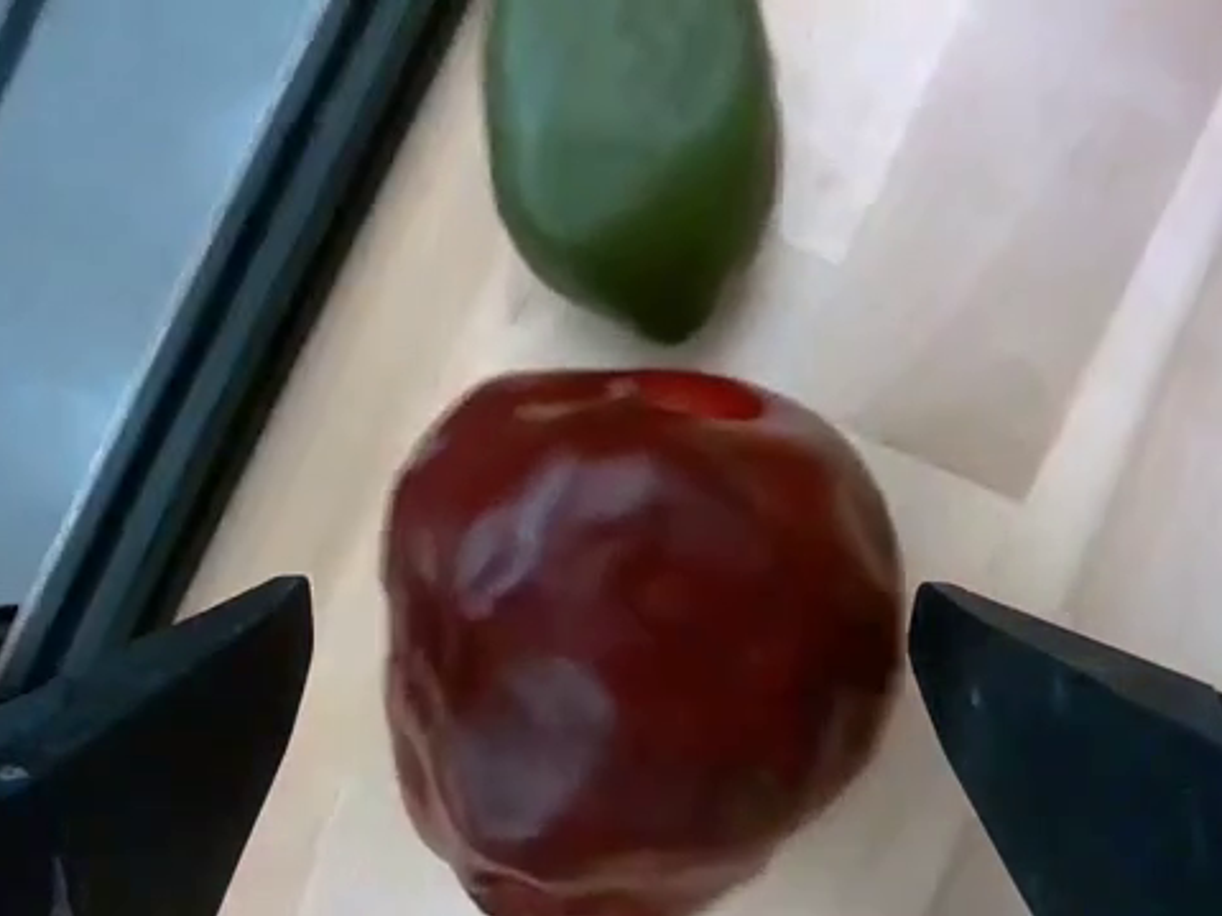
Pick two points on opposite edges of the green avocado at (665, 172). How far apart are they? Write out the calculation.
Real span ~ 4.6 cm
Opposite edges: (491, 172), (776, 172)
Span in the image = 776 - 491 = 285 px
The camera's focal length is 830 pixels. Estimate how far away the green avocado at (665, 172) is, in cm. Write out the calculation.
Depth = focal length * real span / span in the image = 830 * 4.6 / 285 = 13.4 cm
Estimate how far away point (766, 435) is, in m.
0.100
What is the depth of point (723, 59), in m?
0.122
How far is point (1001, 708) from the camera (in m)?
0.088
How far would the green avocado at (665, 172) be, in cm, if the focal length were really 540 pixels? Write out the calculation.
Depth = focal length * real span / span in the image = 540 * 4.6 / 285 = 8.7 cm
